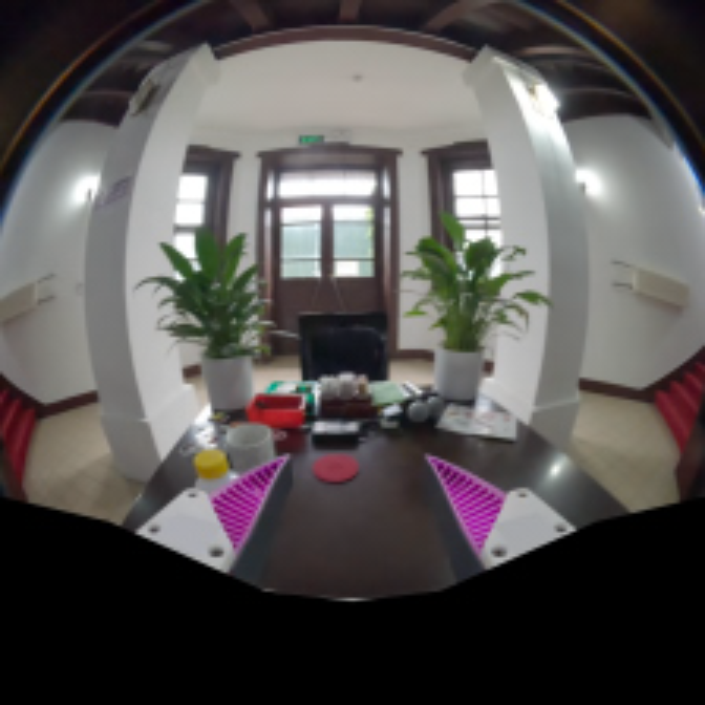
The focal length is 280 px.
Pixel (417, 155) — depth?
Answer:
about 3.060m
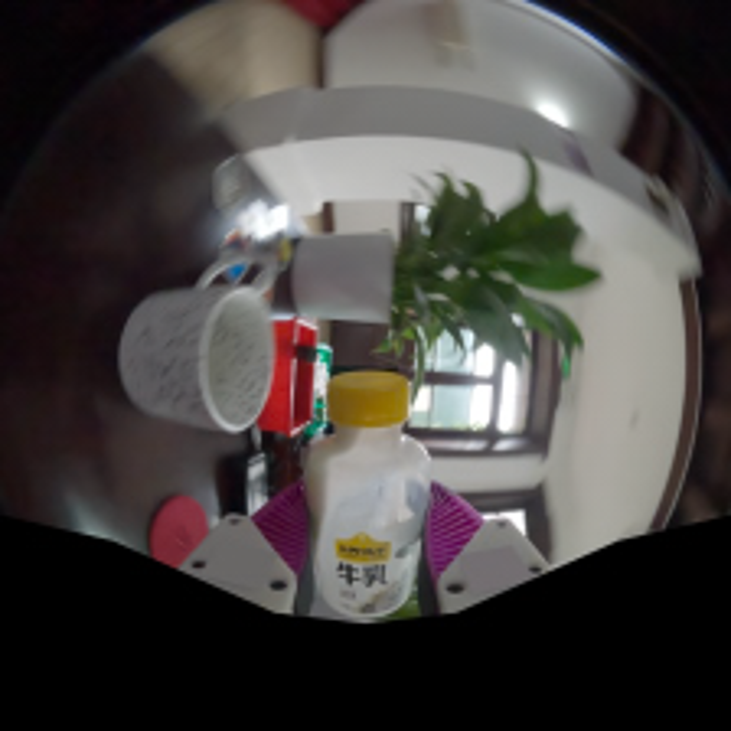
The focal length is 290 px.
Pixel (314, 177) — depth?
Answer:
about 1.083m
